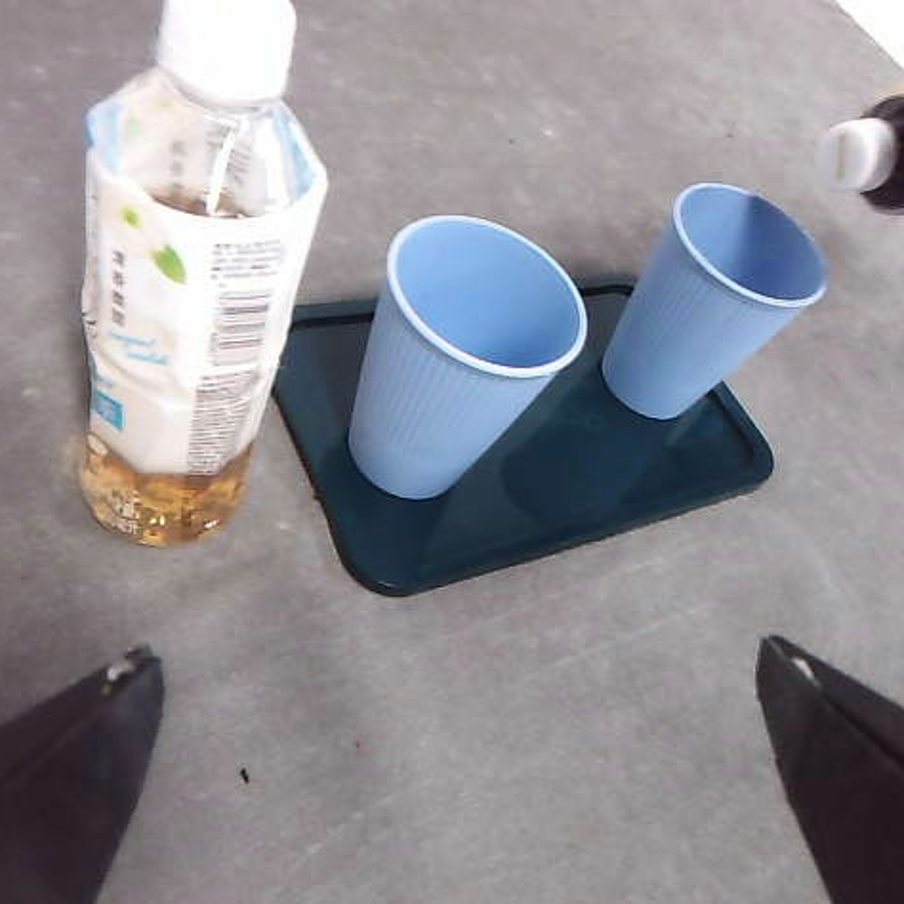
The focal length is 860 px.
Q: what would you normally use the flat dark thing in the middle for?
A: it's a tray, normally used for carrying or holding things like drinks.
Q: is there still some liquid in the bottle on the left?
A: yes, there's some left
Q: Forward gap along the gripper's axis between gripper tips and the tray at (542, 487)? In cm, please.
A: Around 29.8 cm
Q: How far ahead of your fingertips is the cups at (458, 353), counting only the way the gripper faces? In cm, please.
A: Around 19.7 cm
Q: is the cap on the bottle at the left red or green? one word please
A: white
Q: How far should you strafe to line up with the tray at (542, 487)? In cm, please.
A: Right 3.9 cm
